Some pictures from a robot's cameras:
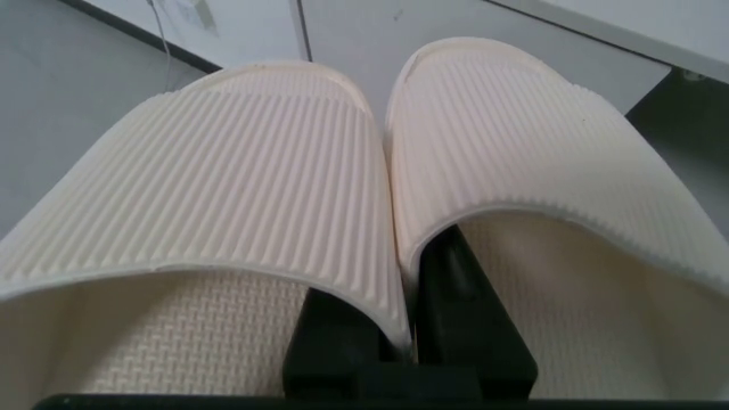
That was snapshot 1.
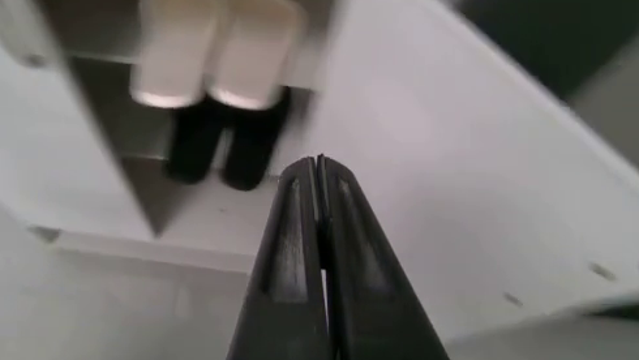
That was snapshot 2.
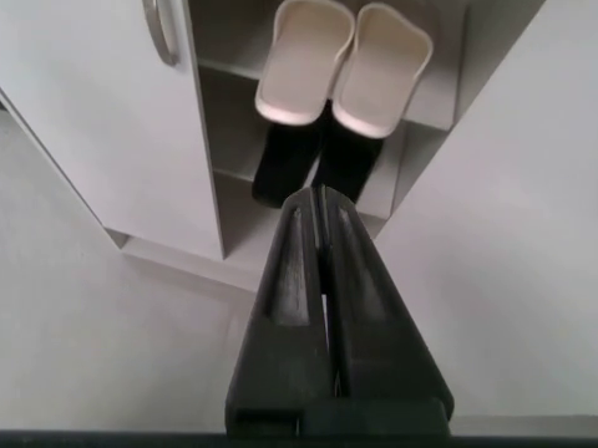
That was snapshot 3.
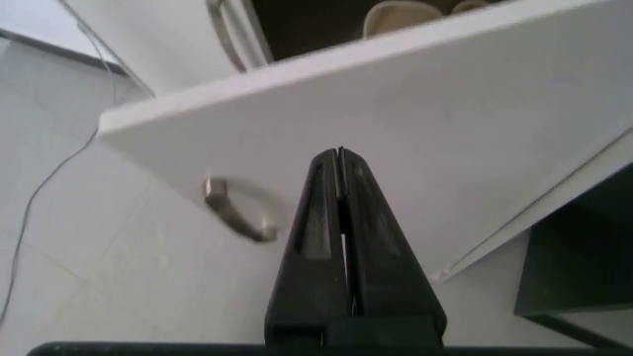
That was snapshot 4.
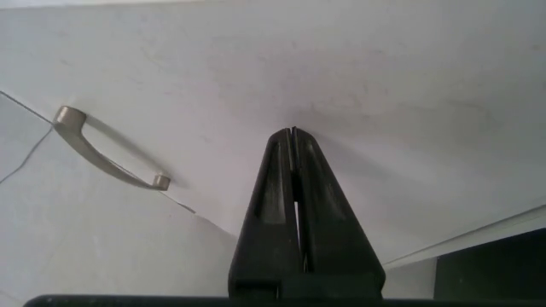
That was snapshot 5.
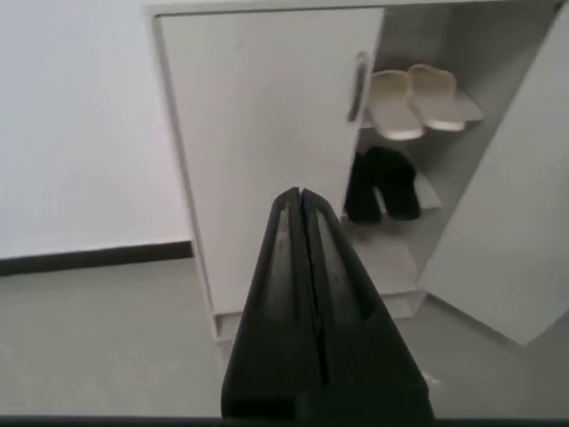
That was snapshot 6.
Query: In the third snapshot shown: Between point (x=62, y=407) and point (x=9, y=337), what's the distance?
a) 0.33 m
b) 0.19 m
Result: b)
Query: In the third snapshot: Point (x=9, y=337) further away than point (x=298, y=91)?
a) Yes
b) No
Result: a)
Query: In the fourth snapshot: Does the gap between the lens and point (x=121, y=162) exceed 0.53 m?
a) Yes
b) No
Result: a)
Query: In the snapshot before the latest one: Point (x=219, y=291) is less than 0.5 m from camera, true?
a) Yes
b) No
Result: b)
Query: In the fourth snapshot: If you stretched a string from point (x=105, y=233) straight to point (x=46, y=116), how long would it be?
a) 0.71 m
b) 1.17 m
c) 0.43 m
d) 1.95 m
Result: a)
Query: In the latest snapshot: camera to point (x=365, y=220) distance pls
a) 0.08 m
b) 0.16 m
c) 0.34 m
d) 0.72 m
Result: d)
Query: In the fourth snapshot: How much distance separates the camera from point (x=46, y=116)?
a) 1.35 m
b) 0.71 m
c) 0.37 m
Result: a)
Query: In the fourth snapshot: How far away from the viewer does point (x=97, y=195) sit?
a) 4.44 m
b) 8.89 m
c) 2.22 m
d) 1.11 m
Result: d)
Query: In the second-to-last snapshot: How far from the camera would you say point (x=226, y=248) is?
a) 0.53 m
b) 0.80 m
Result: b)
